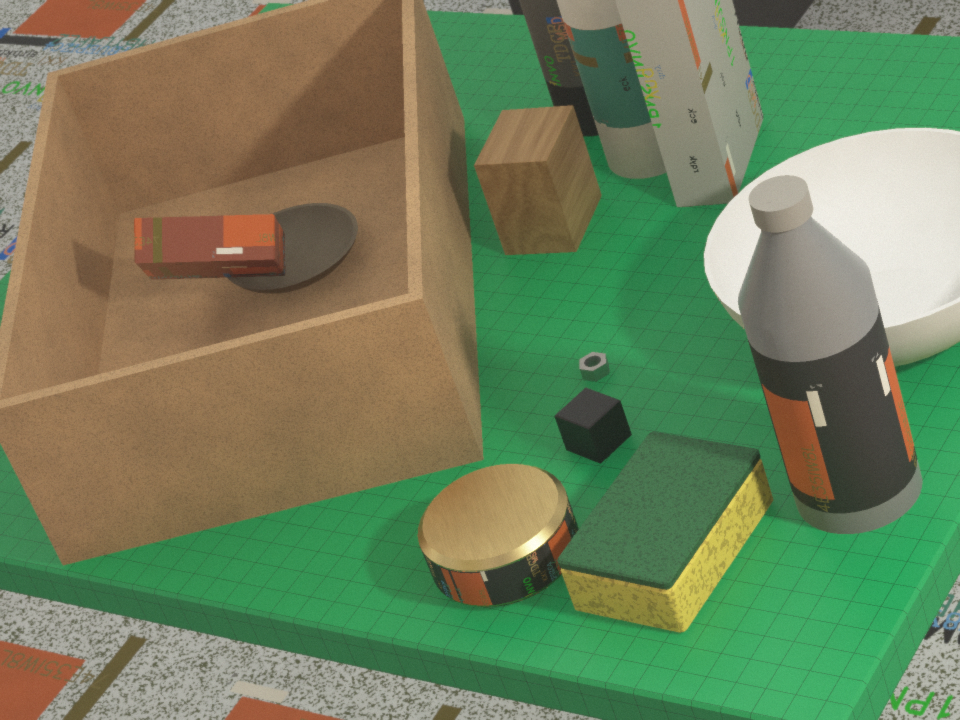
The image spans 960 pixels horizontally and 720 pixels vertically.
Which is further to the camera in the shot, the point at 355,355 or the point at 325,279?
the point at 325,279

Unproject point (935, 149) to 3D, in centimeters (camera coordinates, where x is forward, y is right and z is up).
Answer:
(159.1, 26.7, 12.4)

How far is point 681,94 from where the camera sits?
1657 millimetres

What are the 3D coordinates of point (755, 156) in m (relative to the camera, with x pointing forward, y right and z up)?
(1.736, 0.176, 0.130)

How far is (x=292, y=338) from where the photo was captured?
151.5 cm

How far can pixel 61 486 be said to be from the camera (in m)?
1.572

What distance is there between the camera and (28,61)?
150.87 inches

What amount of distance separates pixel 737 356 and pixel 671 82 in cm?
18.6

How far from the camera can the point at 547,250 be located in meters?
1.716

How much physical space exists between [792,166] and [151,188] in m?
0.504

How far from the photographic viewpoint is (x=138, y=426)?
60.93 inches

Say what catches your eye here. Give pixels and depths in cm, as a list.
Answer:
- block (538,180): 168.0 cm
- sponge (666,531): 141.6 cm

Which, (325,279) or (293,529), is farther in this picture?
(325,279)

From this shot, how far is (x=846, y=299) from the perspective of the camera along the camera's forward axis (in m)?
1.351

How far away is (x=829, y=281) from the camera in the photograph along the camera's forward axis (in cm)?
134.8

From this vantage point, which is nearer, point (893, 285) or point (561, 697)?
point (561, 697)

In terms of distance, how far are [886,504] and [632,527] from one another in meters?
0.134

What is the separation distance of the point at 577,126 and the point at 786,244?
0.394 meters
